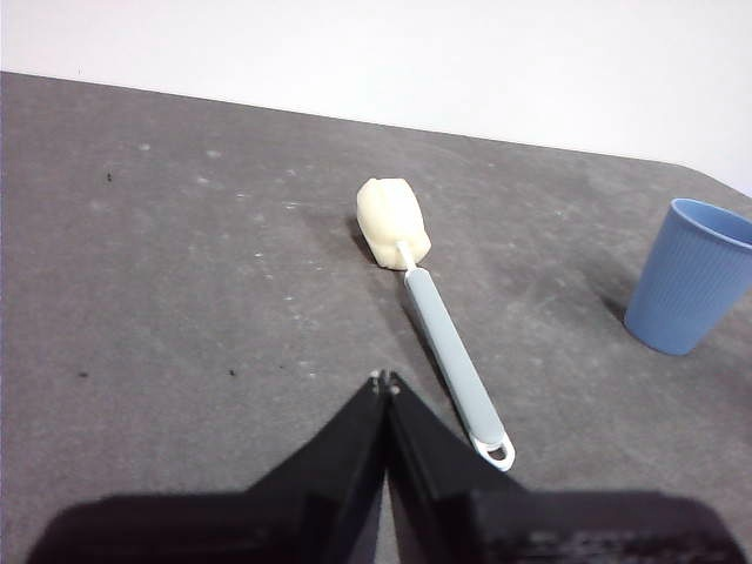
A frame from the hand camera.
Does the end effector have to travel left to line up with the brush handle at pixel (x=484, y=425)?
No.
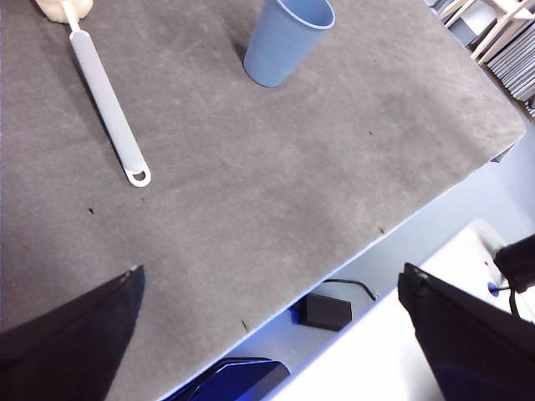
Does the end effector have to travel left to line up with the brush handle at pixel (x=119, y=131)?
Yes.
